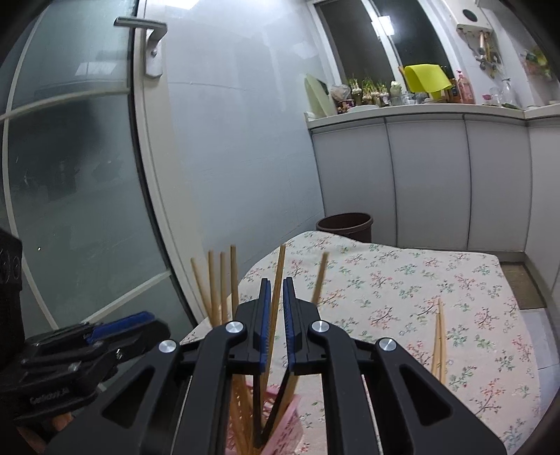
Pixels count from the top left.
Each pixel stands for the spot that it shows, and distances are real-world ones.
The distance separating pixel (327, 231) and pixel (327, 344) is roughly 0.79 metres.
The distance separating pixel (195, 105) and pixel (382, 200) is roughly 0.90 metres.
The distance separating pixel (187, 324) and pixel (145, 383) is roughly 0.42 metres.
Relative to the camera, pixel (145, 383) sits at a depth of 0.05 metres.
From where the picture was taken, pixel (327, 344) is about 0.07 metres away.
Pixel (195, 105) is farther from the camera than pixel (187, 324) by 0.11 metres.
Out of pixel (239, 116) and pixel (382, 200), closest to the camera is pixel (239, 116).
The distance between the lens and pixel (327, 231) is 0.84 metres.
